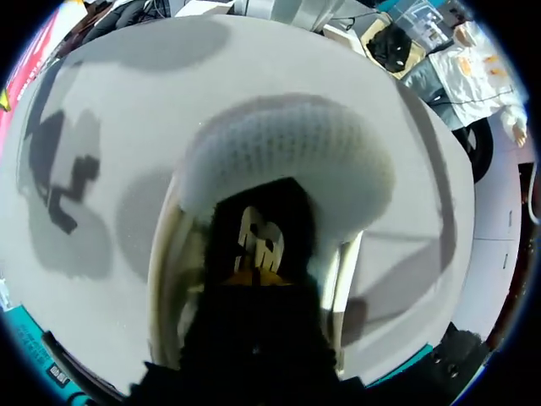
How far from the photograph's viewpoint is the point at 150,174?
12.6 cm

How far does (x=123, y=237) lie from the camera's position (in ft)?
0.39

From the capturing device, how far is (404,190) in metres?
0.18

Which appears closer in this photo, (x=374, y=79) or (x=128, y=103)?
(x=128, y=103)

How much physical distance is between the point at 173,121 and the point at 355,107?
0.20 metres

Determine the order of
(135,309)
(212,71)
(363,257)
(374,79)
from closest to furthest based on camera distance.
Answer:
(135,309), (212,71), (363,257), (374,79)

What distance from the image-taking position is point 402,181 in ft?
0.59

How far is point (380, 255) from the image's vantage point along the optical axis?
0.17 metres

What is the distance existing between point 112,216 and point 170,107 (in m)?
0.11

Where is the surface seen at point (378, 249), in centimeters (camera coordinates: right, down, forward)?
(12.7, 5.2, 16.6)

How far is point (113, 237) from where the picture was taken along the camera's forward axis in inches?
4.54

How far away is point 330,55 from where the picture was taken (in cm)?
17.1

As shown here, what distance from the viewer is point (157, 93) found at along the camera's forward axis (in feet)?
0.42

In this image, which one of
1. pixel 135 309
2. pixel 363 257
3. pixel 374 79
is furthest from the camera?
pixel 374 79

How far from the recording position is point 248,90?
0.15 m

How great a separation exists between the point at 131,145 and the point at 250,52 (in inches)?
6.23

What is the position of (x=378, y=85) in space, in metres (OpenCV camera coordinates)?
(0.171, -0.175, 0.185)

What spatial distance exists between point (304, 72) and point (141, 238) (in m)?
0.23

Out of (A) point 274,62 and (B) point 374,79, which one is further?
(B) point 374,79

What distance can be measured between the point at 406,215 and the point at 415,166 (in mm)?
80

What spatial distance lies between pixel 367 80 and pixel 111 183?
33.3cm

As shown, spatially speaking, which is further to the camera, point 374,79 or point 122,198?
point 374,79

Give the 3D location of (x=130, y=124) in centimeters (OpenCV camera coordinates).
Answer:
(-12.6, -7.3, 12.2)
